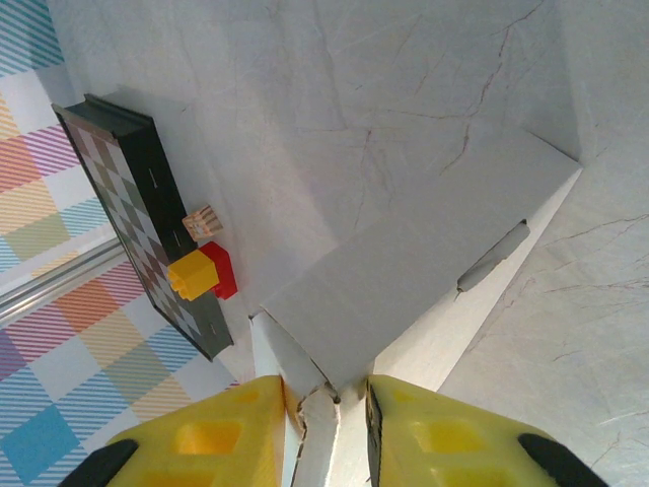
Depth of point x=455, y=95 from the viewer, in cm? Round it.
roughly 17 centimetres
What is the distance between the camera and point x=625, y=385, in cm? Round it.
roughly 18 centimetres
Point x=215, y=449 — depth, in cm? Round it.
roughly 7 centimetres
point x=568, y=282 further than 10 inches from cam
no
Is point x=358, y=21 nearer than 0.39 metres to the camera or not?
yes
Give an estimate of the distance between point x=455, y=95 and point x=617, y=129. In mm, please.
roughly 60 millimetres
